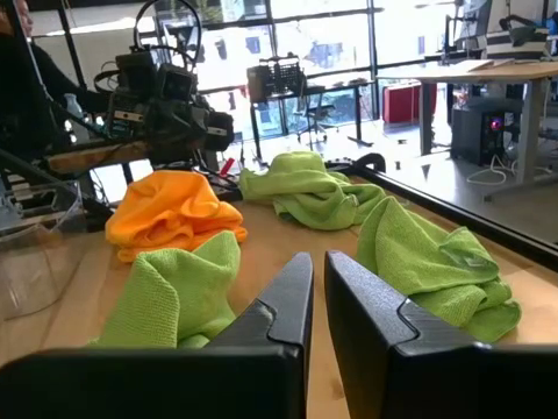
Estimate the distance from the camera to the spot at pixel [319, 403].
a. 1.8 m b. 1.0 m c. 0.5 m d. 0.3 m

d. 0.3 m

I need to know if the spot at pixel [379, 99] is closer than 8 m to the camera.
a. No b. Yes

b. Yes

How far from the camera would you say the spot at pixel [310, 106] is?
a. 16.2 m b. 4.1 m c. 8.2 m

b. 4.1 m

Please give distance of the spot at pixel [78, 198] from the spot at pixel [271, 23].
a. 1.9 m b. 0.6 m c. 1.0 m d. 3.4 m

d. 3.4 m

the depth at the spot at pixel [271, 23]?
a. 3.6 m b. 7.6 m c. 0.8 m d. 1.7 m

a. 3.6 m

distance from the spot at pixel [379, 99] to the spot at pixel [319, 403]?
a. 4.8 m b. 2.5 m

a. 4.8 m

